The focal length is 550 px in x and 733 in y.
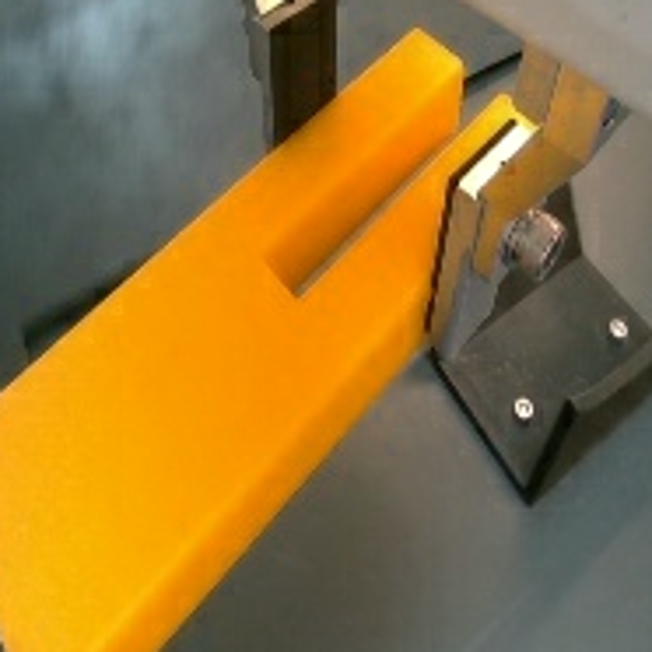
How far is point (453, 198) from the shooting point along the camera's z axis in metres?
0.112

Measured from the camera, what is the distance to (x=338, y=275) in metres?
0.134

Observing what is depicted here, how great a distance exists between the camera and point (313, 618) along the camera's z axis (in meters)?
0.259

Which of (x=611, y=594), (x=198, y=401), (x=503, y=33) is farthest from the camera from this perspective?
(x=503, y=33)

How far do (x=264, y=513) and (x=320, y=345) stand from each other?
0.031 meters

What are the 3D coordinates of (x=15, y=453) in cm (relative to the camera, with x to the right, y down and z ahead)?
(-6.5, 2.0, 11.4)

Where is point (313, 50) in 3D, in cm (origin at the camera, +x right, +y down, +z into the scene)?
(-0.3, -5.5, 14.8)

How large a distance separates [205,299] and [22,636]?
6.3 centimetres

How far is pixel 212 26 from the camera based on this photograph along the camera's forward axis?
364 mm

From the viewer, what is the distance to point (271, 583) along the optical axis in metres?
0.267

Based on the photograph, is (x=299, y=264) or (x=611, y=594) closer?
(x=299, y=264)

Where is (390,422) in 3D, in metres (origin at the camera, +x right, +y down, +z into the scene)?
(0.036, 0.041, 0.306)

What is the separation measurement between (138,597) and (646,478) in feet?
0.915

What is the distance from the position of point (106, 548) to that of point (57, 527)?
0.036ft

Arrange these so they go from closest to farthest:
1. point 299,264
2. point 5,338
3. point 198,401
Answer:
point 198,401 → point 299,264 → point 5,338

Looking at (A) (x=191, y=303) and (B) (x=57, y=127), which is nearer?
(A) (x=191, y=303)

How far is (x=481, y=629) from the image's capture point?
0.254 m

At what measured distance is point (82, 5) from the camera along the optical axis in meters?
0.336

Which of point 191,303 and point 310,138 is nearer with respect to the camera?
point 191,303

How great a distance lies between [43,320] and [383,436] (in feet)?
0.699

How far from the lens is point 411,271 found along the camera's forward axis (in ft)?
0.437

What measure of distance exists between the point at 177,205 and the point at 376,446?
0.177 m

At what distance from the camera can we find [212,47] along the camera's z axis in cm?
36.4
